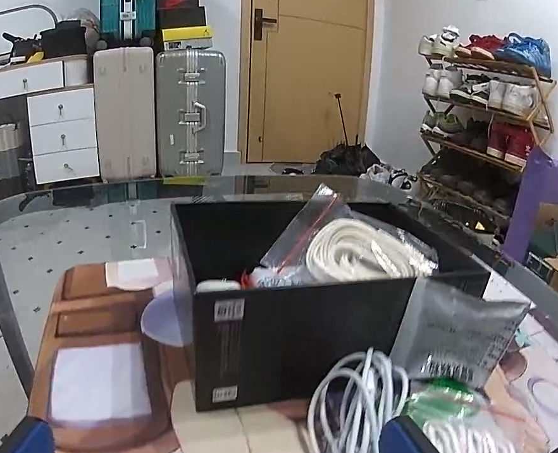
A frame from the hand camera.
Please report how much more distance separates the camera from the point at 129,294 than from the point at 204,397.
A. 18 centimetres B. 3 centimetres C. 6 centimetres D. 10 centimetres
D.
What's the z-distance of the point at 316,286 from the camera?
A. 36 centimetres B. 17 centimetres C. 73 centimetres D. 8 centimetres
B.
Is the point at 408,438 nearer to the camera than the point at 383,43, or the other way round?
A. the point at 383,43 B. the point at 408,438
B.
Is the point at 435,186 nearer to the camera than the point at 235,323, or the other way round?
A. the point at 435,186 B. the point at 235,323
B.
